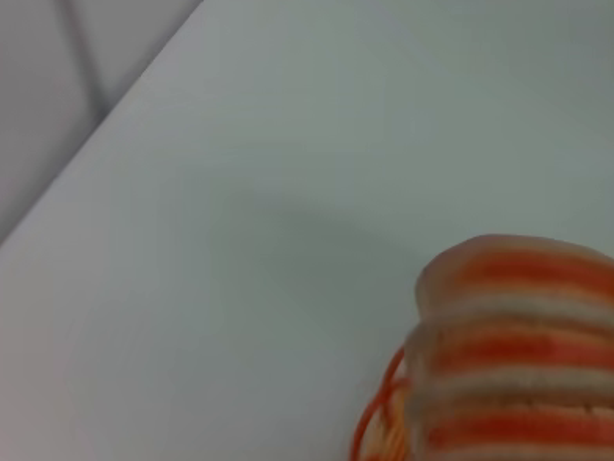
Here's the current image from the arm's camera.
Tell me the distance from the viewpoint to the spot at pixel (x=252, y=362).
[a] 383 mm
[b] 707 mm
[a]
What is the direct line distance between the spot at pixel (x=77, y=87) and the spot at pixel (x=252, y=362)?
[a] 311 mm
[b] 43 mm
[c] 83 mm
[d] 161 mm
[d]
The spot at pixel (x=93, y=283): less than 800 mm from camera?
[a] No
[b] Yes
[b]
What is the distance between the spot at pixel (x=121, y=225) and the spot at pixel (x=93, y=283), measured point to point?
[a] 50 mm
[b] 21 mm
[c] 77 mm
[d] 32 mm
[d]
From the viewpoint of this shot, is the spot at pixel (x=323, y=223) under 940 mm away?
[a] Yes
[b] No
[a]
